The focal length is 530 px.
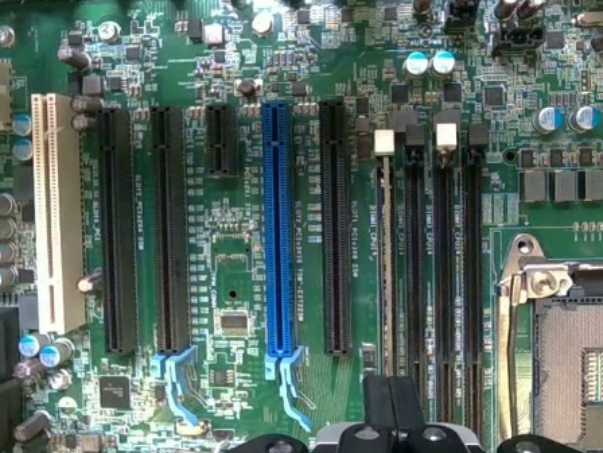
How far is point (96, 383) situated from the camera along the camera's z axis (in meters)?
0.21

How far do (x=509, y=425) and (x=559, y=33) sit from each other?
142 mm

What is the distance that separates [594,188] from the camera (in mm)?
175

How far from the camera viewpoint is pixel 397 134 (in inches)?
7.37

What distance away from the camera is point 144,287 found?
207 mm

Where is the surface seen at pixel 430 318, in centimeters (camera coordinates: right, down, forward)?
(4.7, 3.3, 19.1)

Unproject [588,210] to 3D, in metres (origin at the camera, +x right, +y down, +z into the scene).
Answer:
(0.102, -0.005, 0.180)

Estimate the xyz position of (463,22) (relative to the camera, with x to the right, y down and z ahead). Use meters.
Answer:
(0.056, -0.071, 0.176)

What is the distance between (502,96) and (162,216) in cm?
13.2

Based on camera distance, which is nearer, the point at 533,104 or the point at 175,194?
the point at 533,104

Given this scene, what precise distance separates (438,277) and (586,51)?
0.10 metres

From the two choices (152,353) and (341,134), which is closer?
(341,134)

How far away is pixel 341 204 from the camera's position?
0.625 feet

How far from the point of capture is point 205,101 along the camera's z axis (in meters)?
0.20

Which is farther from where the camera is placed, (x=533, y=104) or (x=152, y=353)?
(x=152, y=353)

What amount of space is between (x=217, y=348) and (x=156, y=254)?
42 mm

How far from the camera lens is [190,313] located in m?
0.21

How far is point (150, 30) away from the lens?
199mm

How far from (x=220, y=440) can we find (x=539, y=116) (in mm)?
167

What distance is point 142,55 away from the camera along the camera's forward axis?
20.1 centimetres

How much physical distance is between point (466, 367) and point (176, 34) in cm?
16.3
